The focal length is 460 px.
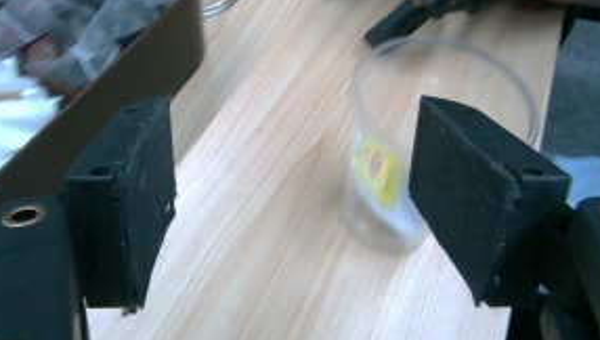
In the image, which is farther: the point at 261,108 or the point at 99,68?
the point at 261,108

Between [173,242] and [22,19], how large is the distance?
0.143m

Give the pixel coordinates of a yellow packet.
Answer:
[378, 168]

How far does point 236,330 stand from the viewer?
0.699 ft

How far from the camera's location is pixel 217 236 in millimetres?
238

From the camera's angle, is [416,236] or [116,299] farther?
[416,236]

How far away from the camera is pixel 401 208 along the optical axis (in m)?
0.212

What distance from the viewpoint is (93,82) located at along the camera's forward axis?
209 millimetres

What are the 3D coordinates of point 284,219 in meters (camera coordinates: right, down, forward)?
(-0.009, 0.026, 0.247)

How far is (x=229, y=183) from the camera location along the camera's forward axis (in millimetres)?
257

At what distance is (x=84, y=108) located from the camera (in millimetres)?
210

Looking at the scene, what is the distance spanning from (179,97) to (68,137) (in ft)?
0.311

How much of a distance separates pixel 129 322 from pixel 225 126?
0.125m

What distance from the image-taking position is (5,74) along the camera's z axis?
0.722 ft

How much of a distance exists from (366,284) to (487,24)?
23.8cm

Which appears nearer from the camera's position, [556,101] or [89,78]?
[89,78]

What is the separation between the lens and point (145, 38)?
0.763 feet

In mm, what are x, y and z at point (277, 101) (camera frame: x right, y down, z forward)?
(-15, -45, 295)
